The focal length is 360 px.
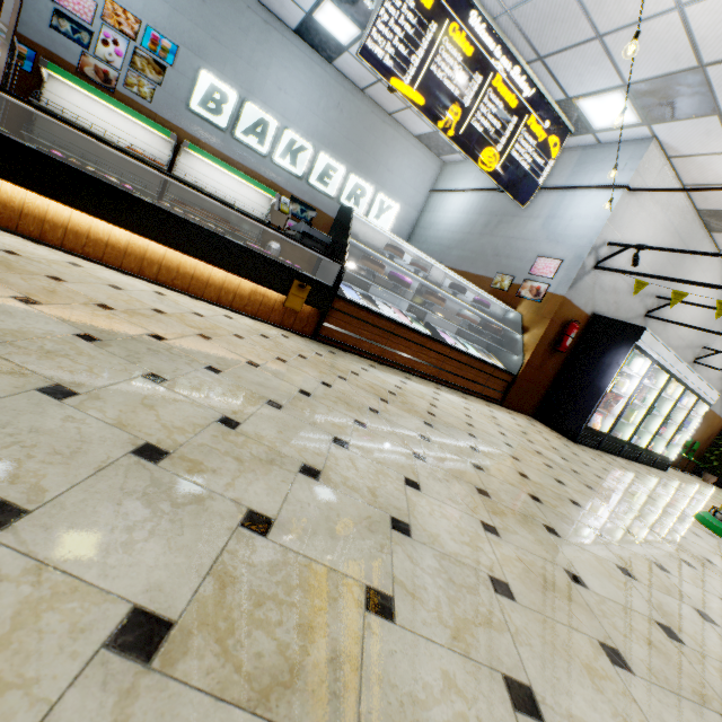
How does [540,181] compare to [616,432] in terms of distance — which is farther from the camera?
[616,432]

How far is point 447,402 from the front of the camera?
4641mm

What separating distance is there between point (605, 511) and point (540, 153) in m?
6.06

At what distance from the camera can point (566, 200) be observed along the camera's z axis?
22.1 feet

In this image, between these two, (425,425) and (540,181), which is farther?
(540,181)

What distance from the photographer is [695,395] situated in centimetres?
824

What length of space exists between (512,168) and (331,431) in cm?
632

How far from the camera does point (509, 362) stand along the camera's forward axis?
6.73 meters

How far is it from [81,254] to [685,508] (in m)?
8.07

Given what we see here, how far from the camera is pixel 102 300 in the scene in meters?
2.42

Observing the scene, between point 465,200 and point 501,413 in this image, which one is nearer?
point 501,413

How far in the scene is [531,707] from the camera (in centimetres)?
97

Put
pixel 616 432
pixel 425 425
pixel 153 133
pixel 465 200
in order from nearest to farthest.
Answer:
pixel 425 425 < pixel 153 133 < pixel 616 432 < pixel 465 200

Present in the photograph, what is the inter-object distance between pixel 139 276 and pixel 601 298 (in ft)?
24.5

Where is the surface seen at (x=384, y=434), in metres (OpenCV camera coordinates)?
(0.16, 0.50, 2.44)

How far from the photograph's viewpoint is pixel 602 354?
650cm

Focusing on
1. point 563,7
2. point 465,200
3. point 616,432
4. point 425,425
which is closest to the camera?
point 425,425

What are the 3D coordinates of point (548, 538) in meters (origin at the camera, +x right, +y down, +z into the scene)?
(1.07, 1.01, 2.05)

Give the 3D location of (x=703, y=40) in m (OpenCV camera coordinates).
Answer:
(3.91, -3.66, 4.12)

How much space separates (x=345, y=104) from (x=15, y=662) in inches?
404

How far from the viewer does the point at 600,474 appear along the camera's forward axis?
4727 millimetres

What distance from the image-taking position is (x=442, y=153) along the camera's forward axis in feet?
31.8

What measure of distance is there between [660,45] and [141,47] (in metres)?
8.23
